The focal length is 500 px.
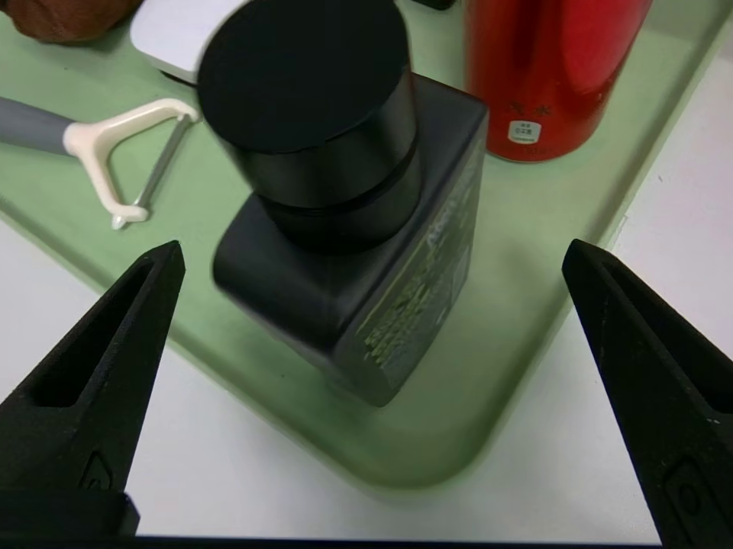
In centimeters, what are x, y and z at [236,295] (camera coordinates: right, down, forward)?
(-2.7, 0.4, 10.3)

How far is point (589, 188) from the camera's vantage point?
0.667 feet

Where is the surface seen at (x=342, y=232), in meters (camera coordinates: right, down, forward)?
(-0.004, -0.007, 0.088)

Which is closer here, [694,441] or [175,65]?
[694,441]

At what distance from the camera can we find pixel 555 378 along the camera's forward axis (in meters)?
0.180

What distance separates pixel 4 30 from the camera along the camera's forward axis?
0.947 feet

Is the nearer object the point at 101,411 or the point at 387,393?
the point at 101,411

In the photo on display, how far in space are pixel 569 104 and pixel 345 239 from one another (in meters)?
0.120

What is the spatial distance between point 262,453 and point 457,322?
0.289 ft

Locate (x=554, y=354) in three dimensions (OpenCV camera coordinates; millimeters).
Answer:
(67, 29, 183)

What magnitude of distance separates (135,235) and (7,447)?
173 millimetres

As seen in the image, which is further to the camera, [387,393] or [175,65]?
[175,65]

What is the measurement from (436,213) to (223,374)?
128 mm

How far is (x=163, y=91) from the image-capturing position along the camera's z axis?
0.254m

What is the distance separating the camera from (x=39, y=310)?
0.216 meters

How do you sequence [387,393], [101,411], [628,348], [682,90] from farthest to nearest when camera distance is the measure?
1. [682,90]
2. [387,393]
3. [628,348]
4. [101,411]

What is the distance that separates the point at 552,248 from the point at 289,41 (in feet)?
0.491

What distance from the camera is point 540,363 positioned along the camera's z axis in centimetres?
18.3

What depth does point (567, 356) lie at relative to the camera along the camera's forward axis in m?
0.182

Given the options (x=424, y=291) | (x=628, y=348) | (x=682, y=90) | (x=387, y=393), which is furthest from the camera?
(x=682, y=90)

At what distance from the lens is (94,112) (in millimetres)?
255

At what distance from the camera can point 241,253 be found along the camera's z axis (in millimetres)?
100
